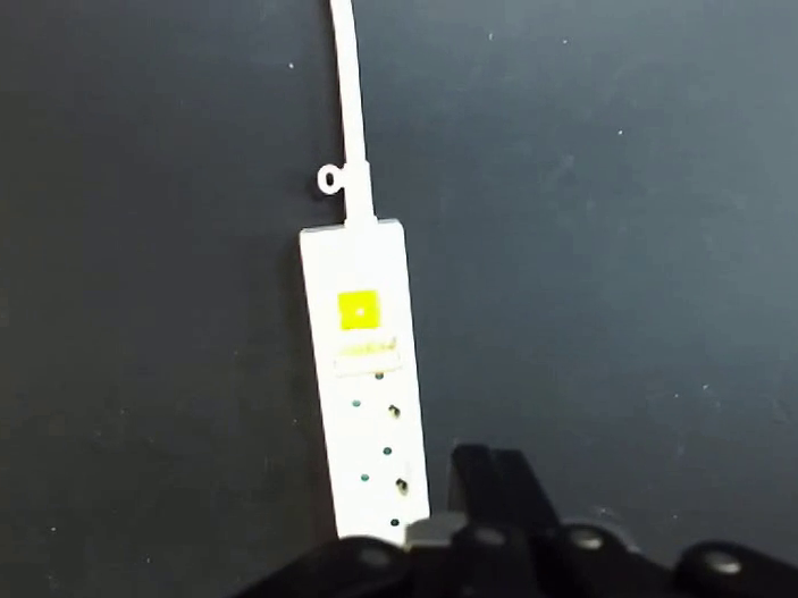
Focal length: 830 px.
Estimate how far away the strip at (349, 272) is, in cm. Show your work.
Real size ≈ 5.4 cm
Opposite edges: (303, 277), (407, 267)
Size in pixels = √((407 - 303)² + (277 - 267)²) = 104 px
Depth = focal length · real size / size in pixels = 830 · 5.4 / 104 = 43.1 cm
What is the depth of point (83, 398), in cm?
45.4
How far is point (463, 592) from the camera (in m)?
0.108
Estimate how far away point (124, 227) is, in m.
0.429
